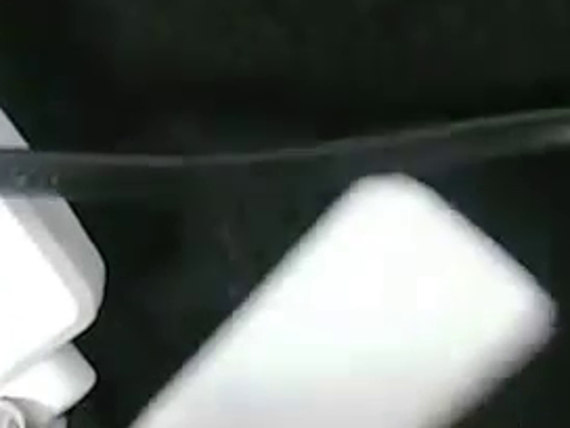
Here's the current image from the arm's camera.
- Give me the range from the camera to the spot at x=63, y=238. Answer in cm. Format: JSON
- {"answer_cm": 10.6}
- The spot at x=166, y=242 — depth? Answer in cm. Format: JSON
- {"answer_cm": 12.0}
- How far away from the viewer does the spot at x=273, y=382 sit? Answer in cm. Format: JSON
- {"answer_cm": 9.7}
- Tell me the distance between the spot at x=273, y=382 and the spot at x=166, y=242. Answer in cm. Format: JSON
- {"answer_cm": 3.0}
